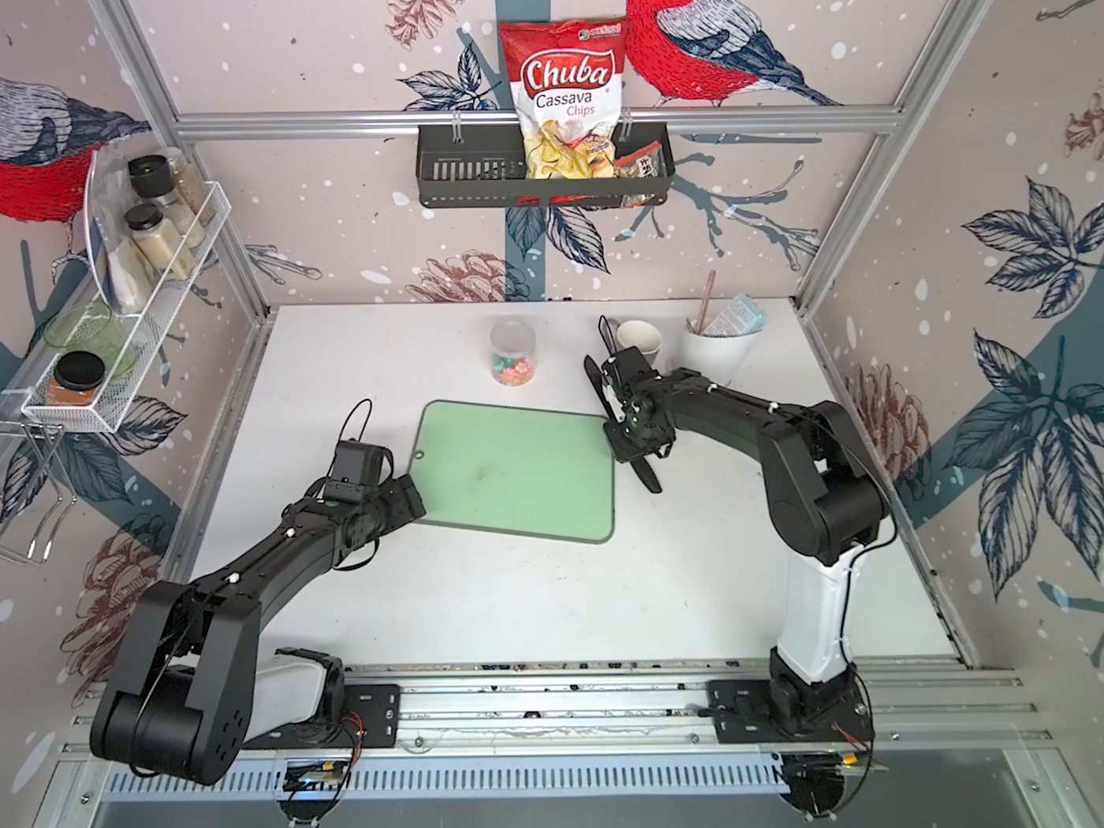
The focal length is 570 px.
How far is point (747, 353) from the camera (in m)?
1.012
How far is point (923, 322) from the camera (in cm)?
92.5
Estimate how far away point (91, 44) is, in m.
0.793
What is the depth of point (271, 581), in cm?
50.6
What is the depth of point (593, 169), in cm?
88.1
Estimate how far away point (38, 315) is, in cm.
71.3
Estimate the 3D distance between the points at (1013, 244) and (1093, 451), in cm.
27.6
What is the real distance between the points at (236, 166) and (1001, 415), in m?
1.260
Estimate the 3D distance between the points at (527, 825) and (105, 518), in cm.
69.4
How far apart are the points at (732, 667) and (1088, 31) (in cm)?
89.6
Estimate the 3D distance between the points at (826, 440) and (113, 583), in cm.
95.0
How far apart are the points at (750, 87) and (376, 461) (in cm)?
83.2
